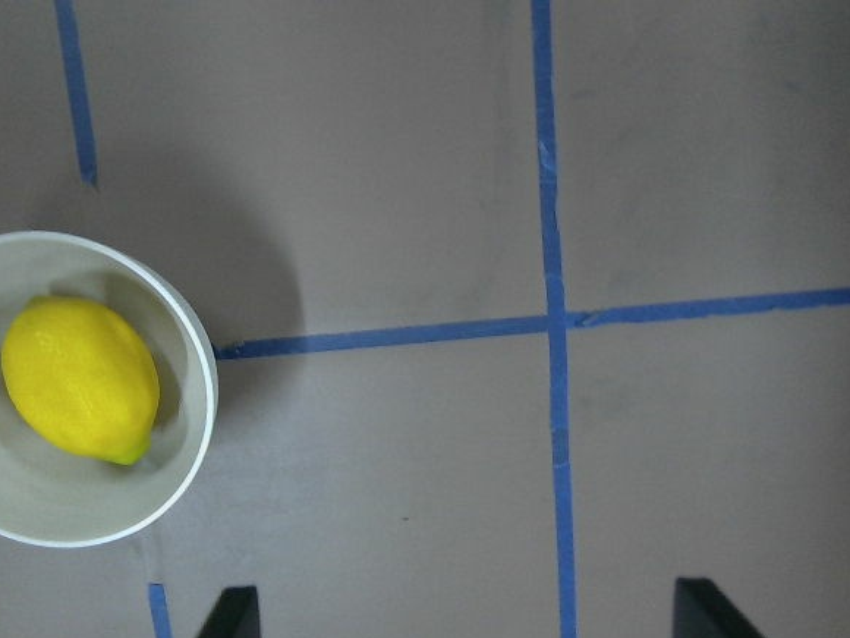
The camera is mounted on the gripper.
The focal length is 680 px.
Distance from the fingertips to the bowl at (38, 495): 28.3 centimetres.
